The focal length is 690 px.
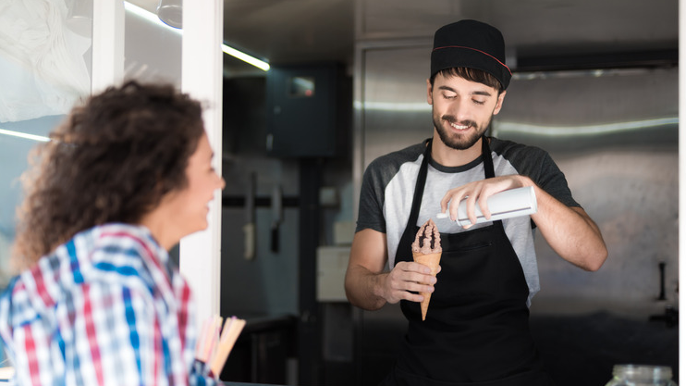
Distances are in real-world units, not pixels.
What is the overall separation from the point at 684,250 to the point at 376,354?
274 cm

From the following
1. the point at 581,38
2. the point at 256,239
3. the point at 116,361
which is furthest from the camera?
the point at 256,239

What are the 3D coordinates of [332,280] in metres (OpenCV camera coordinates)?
(-0.07, 0.59, 4.68)

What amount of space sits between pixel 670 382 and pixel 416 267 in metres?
0.66

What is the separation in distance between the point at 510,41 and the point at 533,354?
2329mm

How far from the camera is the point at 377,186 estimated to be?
222 centimetres

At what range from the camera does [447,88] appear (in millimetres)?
2027

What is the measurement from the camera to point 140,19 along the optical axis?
182 centimetres

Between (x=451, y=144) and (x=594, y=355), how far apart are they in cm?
230

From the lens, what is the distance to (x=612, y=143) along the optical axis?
3.85 m

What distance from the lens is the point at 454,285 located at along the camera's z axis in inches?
81.7

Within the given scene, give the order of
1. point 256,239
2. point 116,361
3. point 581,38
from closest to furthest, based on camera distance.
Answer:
point 116,361
point 581,38
point 256,239

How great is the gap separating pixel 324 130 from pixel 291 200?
70cm

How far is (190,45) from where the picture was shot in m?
1.68

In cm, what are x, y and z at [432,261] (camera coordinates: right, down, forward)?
(24, 18, 185)

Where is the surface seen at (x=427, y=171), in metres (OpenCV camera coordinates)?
(0.27, -0.07, 2.20)

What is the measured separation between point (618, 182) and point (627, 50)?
78cm

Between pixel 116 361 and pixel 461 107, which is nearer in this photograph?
pixel 116 361

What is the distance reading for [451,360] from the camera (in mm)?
1948

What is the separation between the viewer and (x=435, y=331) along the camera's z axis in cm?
202

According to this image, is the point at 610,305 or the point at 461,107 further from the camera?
the point at 610,305

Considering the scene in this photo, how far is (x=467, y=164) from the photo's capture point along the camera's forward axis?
7.08 feet

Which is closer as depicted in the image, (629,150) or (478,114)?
(478,114)
